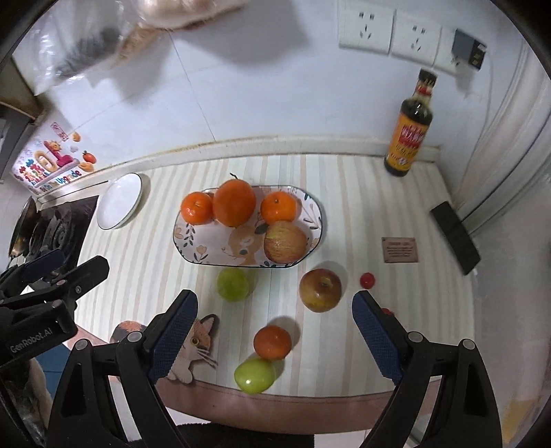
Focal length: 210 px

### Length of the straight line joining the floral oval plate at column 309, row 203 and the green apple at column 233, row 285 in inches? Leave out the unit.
7.5

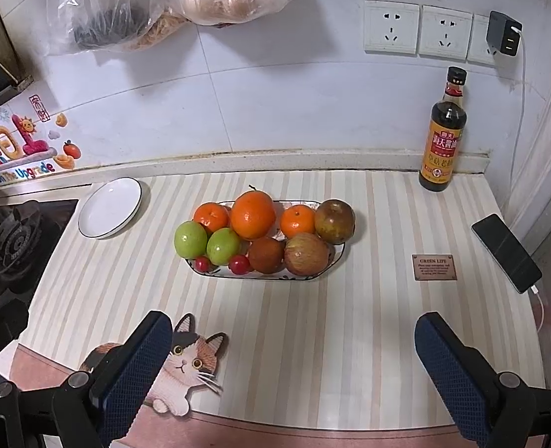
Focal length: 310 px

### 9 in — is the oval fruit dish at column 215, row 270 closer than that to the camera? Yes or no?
No

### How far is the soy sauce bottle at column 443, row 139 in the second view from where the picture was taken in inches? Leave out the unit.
17.7

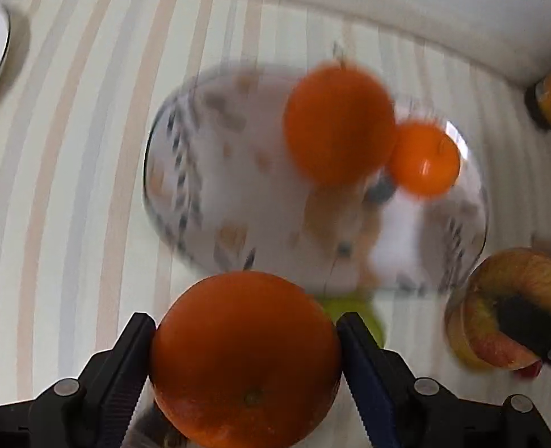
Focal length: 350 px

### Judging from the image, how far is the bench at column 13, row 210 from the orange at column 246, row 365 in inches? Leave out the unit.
8.9

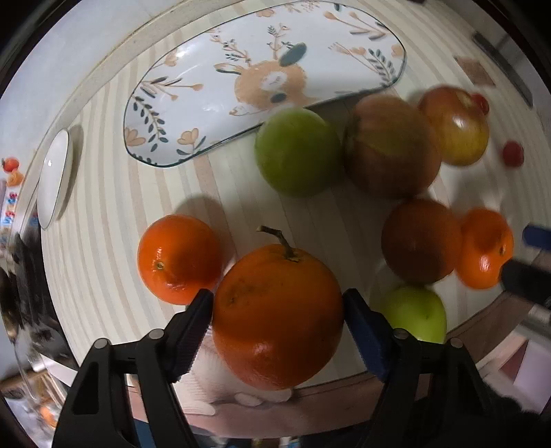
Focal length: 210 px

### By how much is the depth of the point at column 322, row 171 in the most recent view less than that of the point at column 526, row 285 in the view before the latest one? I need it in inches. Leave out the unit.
1.6

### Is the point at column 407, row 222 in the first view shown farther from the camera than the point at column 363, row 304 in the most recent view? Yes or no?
Yes

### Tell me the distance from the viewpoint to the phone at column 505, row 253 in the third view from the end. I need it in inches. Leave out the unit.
16.7

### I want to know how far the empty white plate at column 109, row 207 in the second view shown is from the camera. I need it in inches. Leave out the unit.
25.5

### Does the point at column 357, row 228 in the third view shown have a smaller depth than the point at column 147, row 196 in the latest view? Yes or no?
No

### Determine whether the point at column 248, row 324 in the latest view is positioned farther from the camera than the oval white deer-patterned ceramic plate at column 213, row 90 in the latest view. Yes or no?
No

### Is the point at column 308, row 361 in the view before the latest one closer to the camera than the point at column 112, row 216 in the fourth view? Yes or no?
Yes

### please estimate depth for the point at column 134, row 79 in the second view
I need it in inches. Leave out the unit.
19.8

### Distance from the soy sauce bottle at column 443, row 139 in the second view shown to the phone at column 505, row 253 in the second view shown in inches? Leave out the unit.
9.0

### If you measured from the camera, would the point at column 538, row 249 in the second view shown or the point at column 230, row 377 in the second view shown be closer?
point at column 230, row 377 in the second view shown

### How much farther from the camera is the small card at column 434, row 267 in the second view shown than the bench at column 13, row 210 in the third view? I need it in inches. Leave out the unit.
9.5

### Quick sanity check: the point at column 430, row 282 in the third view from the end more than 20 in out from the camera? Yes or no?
No

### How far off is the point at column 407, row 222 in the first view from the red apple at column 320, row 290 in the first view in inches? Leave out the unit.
9.1

